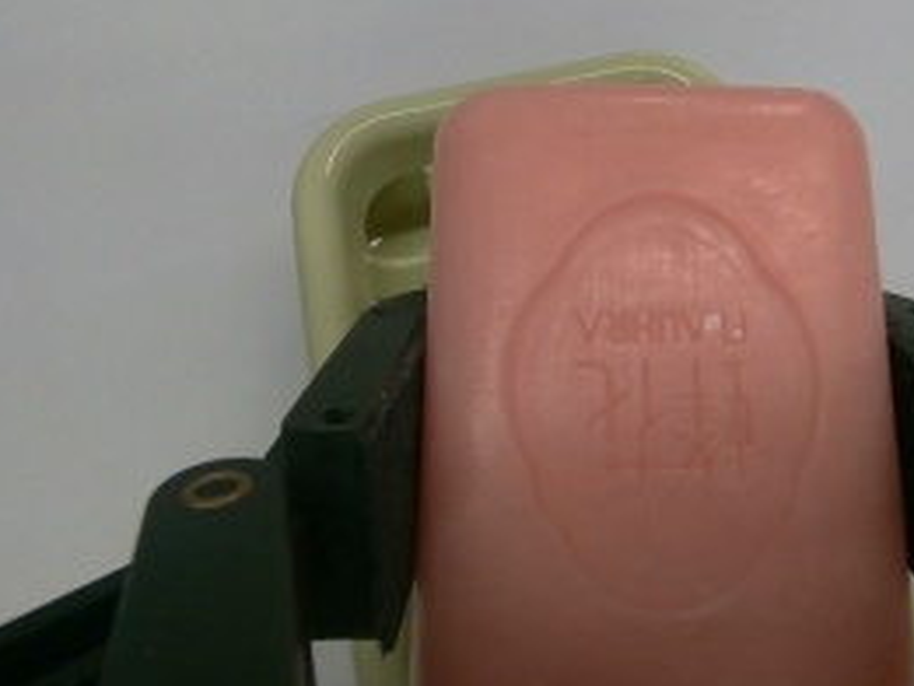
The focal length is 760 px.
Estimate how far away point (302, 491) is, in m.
0.068
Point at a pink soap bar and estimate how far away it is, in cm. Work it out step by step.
Location: (663, 579)
Opposite edges: (428, 402), (887, 402)
Span in the image = 887 − 428 = 459 px
Real span ≈ 4.9 cm
Depth = focal length × real span / span in the image = 760 × 4.9 / 459 = 8.1 cm
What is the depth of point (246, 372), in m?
0.156
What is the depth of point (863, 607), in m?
0.076
